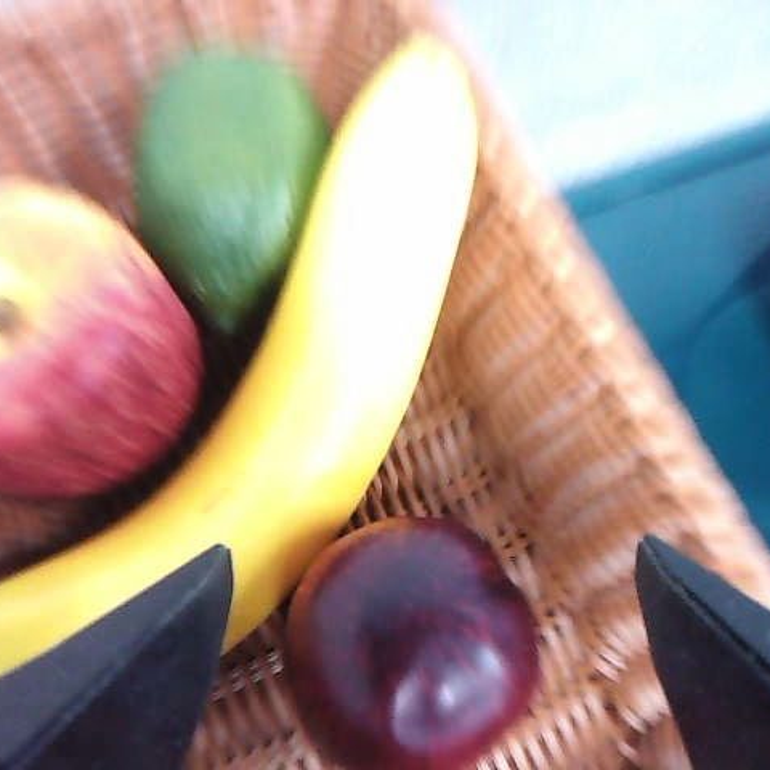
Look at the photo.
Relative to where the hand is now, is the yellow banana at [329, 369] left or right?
left
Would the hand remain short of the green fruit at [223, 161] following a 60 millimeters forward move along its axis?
yep
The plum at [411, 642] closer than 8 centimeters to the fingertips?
yep
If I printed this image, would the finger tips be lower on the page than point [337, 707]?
nope
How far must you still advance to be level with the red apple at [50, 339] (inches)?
2.0 inches
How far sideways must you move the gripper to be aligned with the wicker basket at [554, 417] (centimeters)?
3.2 centimeters right
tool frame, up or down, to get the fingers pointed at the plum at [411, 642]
down
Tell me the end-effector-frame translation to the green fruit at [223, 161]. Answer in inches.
2.3 inches left, 2.3 inches up and 4.0 inches forward
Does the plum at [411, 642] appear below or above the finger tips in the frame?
below
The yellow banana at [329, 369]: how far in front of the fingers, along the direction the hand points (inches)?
2.8 inches
